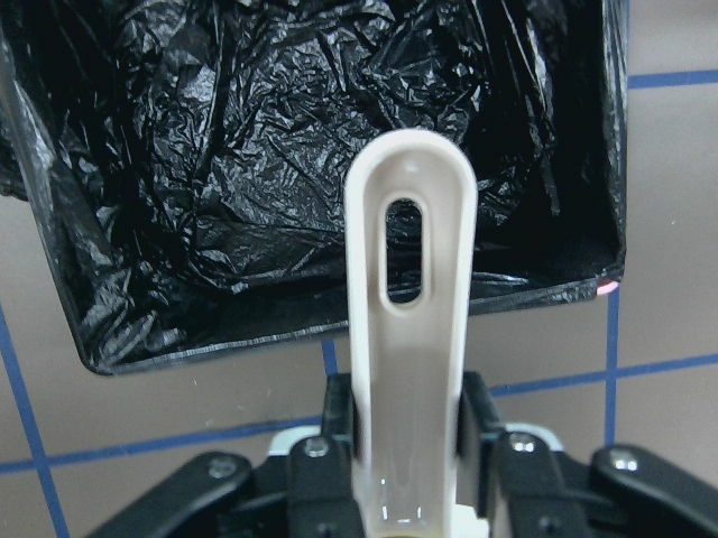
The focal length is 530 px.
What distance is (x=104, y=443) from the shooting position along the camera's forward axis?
414 millimetres

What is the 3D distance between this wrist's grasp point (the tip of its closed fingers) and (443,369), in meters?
0.02

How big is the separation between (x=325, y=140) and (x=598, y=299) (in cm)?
26.0

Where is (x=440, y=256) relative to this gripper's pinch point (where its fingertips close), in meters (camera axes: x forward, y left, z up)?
(-0.016, -0.008, 0.042)

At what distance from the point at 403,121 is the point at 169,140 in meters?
0.16

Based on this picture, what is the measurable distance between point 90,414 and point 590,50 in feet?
1.41

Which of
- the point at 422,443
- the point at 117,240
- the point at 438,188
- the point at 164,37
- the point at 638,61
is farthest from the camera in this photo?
the point at 638,61

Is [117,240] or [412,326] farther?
[117,240]

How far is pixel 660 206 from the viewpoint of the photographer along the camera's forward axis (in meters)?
0.42

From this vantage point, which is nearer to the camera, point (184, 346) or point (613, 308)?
point (184, 346)

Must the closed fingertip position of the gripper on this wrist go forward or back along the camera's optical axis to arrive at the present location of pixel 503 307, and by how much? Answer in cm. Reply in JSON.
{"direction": "forward", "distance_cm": 15.4}

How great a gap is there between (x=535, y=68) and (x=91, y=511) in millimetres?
478

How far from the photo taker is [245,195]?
1.184ft

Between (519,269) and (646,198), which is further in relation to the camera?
(646,198)

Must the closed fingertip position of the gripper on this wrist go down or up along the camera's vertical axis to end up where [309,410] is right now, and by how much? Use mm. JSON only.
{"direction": "down", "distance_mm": 79}

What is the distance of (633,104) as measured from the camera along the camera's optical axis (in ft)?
1.30

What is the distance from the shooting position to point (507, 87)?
352mm

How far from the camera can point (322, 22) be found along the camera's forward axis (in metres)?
0.34

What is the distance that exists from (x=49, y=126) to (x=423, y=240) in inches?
9.00

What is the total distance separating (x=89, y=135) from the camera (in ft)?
0.98

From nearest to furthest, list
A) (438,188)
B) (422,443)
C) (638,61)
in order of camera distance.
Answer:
(438,188) < (422,443) < (638,61)

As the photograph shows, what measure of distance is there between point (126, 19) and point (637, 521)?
1.185ft

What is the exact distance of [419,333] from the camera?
0.15 metres

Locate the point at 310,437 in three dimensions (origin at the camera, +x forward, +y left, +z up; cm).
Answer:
(11.0, 1.2, -3.6)

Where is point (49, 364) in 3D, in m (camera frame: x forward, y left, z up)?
(0.392, 0.239, -0.073)

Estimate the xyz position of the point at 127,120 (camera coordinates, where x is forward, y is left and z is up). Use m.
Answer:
(0.333, 0.153, 0.094)

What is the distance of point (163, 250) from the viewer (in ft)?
1.16
